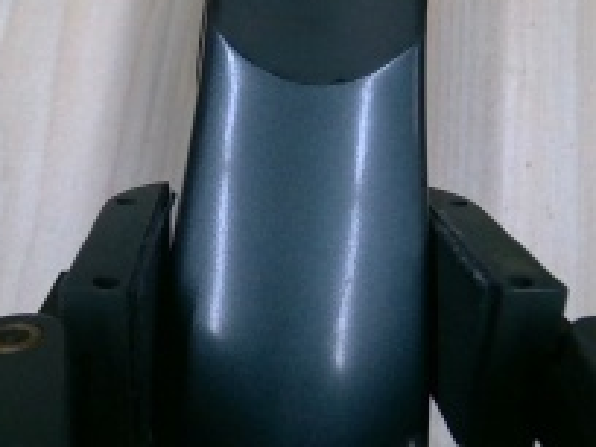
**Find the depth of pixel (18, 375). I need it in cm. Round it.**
About 6 cm

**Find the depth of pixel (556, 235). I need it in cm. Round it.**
About 17 cm

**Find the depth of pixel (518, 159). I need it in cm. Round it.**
About 18 cm

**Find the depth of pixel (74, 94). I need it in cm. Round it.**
About 17 cm

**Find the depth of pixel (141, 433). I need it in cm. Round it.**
About 8 cm

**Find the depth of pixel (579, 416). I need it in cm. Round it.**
About 7 cm

